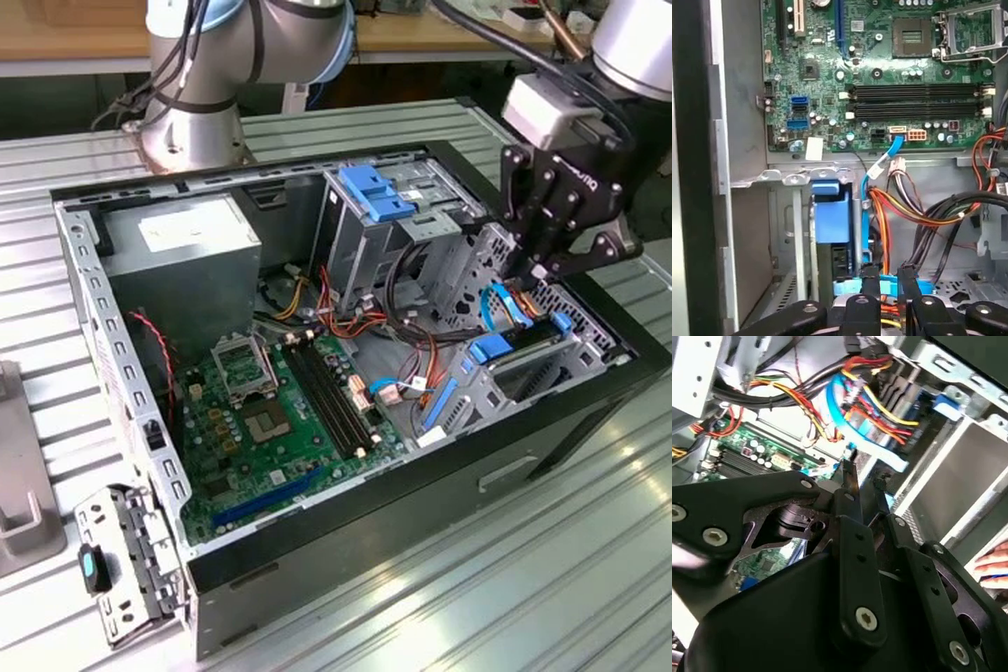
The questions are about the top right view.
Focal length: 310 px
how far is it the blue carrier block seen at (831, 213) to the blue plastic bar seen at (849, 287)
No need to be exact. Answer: 46 mm.
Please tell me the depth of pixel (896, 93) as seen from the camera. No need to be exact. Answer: 324 mm.
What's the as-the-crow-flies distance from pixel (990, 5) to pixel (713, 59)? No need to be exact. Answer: 275 mm.
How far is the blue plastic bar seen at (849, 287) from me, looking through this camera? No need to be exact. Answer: 193 mm.
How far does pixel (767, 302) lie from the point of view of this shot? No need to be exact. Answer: 293 mm.
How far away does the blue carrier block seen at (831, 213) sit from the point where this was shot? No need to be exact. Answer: 200 mm.
